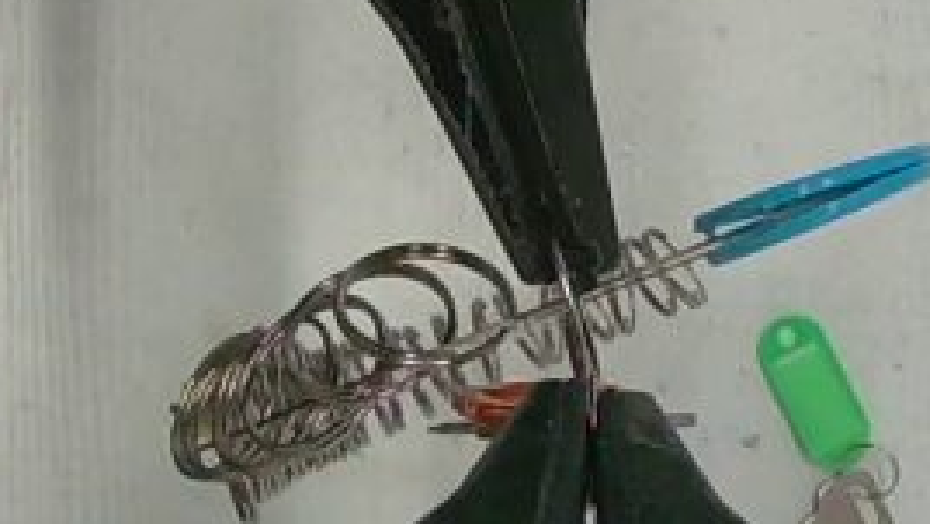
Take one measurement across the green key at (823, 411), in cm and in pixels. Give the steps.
Actual size ≈ 4.8 cm
Edge pixels: (778, 319), (849, 462)
Size in pixels = √((849 − 778)² + (462 − 319)²) = 160 px
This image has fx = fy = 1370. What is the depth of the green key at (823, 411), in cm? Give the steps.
Distance from the camera = focal length × actual size ÷ size in pixels = 1370 × 4.8 ÷ 160 = 41.1 cm
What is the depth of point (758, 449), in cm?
40.8
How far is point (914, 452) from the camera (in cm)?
41.8
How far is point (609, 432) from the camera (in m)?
0.13
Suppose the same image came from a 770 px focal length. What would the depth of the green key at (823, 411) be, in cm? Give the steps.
Distance from the camera = focal length × actual size ÷ size in pixels = 770 × 4.8 ÷ 160 = 23.1 cm
